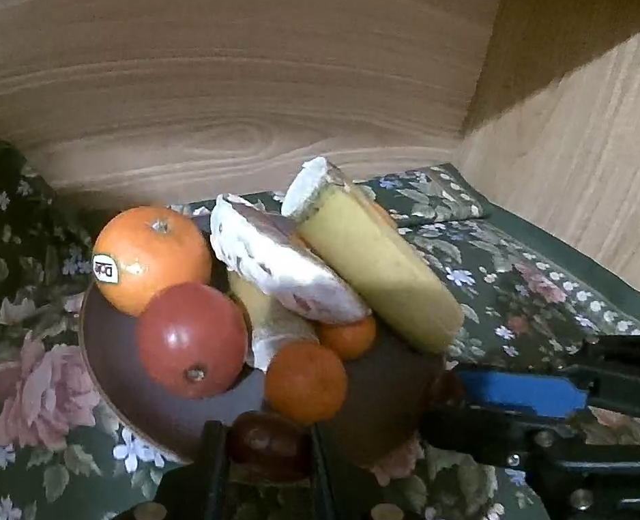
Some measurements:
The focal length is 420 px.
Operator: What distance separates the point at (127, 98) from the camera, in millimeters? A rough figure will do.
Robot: The point at (127, 98) has a depth from the camera of 259 mm.
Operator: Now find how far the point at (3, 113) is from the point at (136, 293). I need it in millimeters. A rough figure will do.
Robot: Taking depth into account, the point at (136, 293) and the point at (3, 113) are 171 mm apart.
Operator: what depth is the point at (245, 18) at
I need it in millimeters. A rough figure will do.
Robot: The camera sees the point at (245, 18) at a depth of 274 mm.
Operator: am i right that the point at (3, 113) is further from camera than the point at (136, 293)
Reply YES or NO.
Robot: YES
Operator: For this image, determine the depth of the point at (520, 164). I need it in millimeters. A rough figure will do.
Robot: Looking through the camera, the point at (520, 164) is about 422 mm away.
